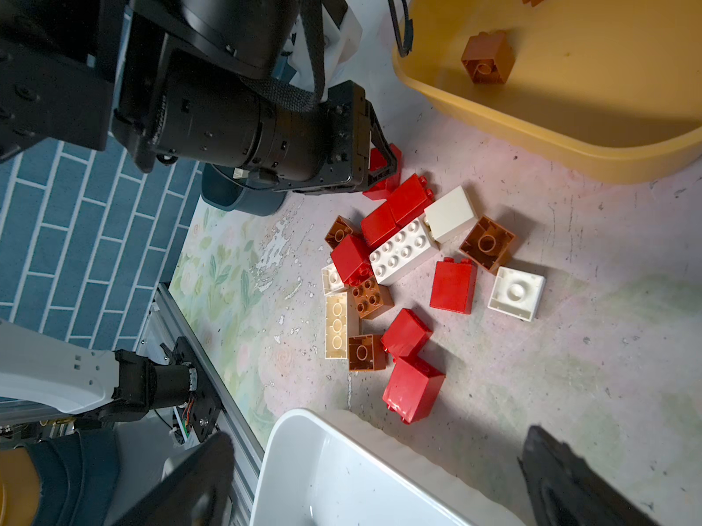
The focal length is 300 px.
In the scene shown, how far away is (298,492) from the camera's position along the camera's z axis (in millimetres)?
301

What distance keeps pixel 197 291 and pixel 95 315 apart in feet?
0.90

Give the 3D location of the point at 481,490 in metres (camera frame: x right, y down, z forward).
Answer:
(0.100, 0.161, 0.215)

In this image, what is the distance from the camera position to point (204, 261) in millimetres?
597

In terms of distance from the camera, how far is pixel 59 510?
23.27 inches

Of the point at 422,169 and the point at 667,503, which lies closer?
the point at 667,503

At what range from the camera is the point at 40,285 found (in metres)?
0.60

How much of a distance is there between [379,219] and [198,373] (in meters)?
0.41

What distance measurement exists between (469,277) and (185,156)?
21.0 cm

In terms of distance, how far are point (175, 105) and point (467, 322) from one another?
0.24 metres

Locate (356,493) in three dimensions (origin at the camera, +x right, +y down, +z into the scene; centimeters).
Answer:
(0.6, 20.7, 28.0)

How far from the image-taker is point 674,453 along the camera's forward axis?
0.509 ft

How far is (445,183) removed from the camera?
284 millimetres

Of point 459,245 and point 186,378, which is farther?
point 186,378

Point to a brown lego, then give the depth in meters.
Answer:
[488,57], 0.240 meters

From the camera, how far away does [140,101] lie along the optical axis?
0.15 m

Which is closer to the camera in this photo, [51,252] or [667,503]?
[667,503]

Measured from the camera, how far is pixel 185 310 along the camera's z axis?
0.61m
